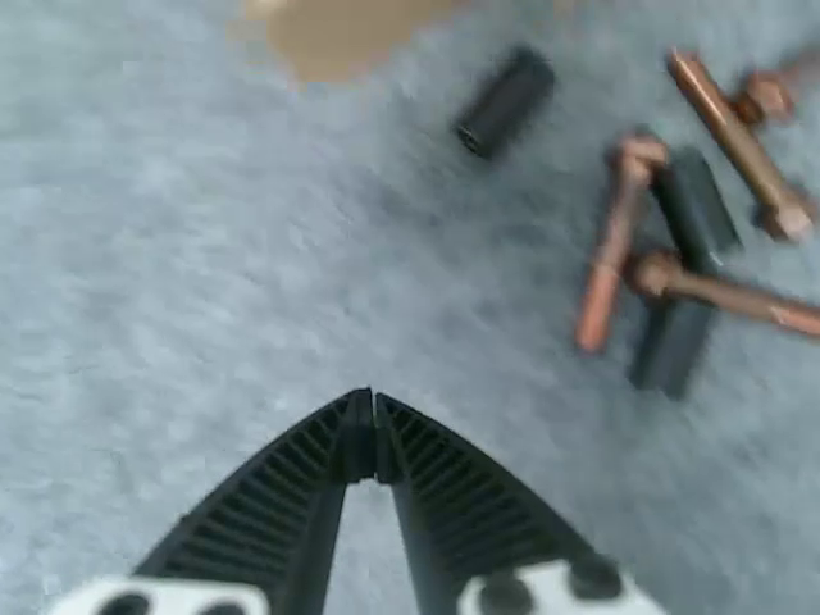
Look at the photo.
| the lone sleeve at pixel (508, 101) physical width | 1.9 cm |
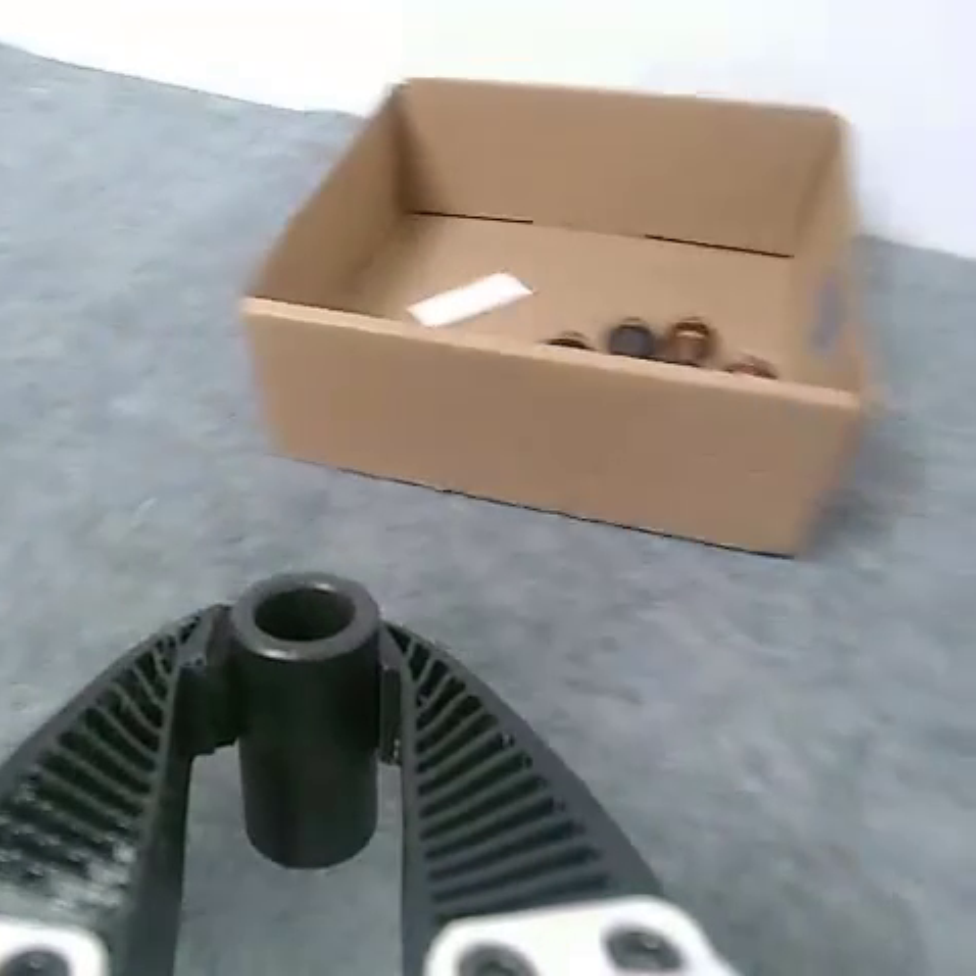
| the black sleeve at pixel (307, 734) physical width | 2.2 cm |
